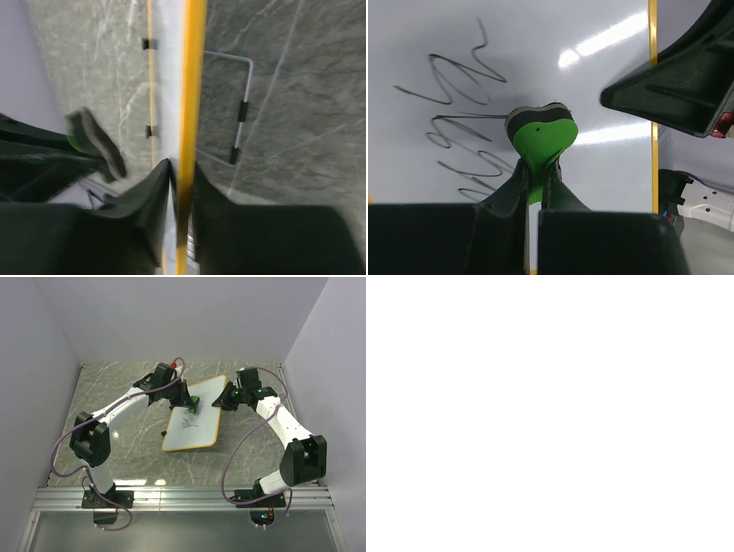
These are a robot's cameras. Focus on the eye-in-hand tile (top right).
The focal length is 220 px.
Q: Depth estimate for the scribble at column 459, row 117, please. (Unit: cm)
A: About 18.5 cm.
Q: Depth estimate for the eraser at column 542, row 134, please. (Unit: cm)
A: About 11.9 cm.
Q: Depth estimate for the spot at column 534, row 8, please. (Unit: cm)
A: About 15.7 cm.
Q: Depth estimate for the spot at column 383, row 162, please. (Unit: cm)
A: About 19.6 cm.
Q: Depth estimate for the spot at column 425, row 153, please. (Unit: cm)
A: About 19.5 cm.
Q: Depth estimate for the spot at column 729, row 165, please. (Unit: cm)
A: About 65.2 cm.
